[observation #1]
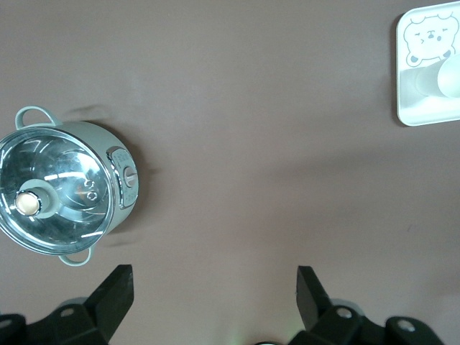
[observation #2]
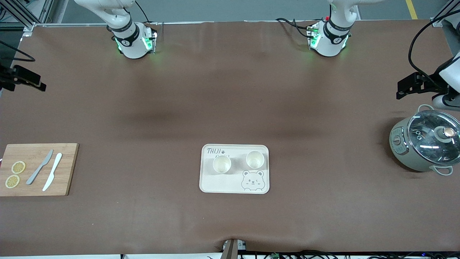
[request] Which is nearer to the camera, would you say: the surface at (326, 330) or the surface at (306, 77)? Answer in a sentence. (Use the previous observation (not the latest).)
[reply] Pretty sure it's the surface at (326, 330).
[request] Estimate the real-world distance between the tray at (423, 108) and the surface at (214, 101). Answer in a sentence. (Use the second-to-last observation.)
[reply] I get 17 inches.
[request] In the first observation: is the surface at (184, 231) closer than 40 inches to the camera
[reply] yes
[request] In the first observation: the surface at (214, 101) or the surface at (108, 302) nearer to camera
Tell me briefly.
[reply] the surface at (108, 302)
